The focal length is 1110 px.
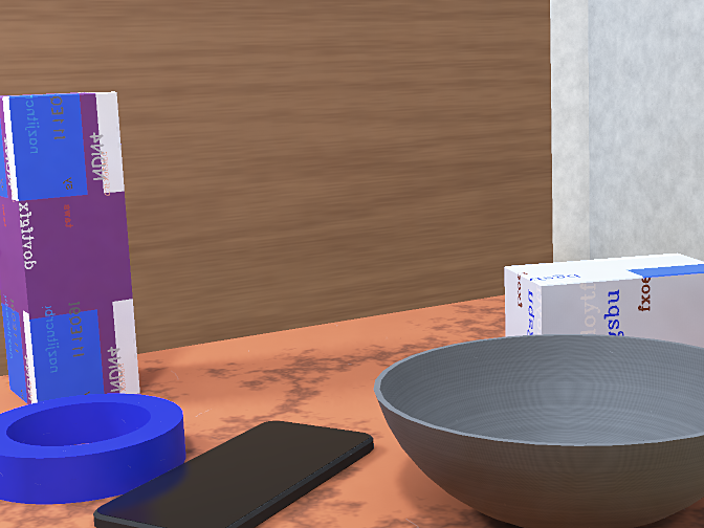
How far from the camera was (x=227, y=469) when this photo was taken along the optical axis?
1.857ft

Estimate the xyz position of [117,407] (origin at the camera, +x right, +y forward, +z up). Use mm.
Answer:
(-134, 638, -82)

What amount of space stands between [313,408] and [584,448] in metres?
0.287

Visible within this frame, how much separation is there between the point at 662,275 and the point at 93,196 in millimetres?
357

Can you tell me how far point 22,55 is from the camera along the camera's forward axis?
0.973 metres

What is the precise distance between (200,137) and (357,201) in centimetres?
18.4

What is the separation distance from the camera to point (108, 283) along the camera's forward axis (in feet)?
2.359

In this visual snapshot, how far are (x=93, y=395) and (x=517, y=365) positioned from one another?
0.813 ft

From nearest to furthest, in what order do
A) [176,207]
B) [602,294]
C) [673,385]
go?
1. [673,385]
2. [602,294]
3. [176,207]

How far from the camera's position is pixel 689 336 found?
0.676 meters

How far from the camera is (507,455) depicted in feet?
1.446

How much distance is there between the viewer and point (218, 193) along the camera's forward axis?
3.532 ft

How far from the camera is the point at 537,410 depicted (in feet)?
1.946

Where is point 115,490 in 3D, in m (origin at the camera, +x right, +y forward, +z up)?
(-0.118, 0.560, -0.114)

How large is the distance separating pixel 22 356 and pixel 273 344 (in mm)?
207

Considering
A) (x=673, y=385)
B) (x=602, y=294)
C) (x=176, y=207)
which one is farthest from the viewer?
(x=176, y=207)

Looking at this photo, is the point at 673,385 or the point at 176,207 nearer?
the point at 673,385

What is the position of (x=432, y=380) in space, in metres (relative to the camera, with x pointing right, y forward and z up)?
(0.042, 0.578, -0.061)

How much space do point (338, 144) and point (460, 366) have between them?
22.53 inches

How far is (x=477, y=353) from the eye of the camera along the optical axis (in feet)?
1.963

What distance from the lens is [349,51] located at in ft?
3.688

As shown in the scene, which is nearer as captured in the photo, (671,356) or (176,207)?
(671,356)
